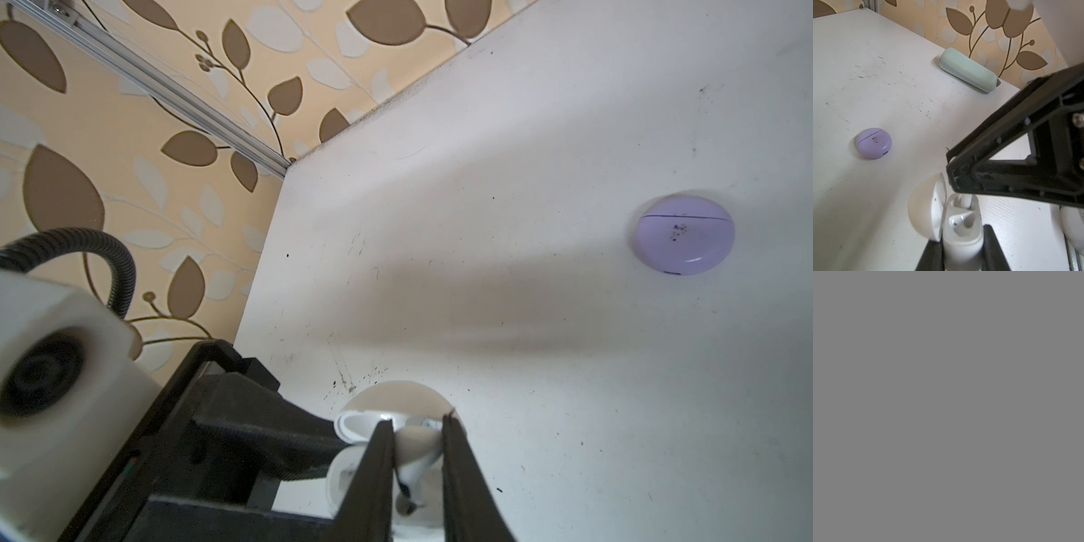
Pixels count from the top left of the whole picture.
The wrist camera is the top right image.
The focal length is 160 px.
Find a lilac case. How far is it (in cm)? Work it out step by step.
Location: (874, 143)
Endpoints: (870, 128), (877, 158)
Size in pixels = √((877 - 870)² + (158 - 128)²) = 31 px
Physical size ≈ 4.9 cm
Depth = focal length × physical size / size in pixels = 160 × 4.9 / 31 = 25.3 cm
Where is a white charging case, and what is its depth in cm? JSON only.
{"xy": [963, 247], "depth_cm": 7.1}
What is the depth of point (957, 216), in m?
0.086
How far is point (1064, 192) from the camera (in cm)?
8.0
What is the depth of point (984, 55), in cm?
62.1
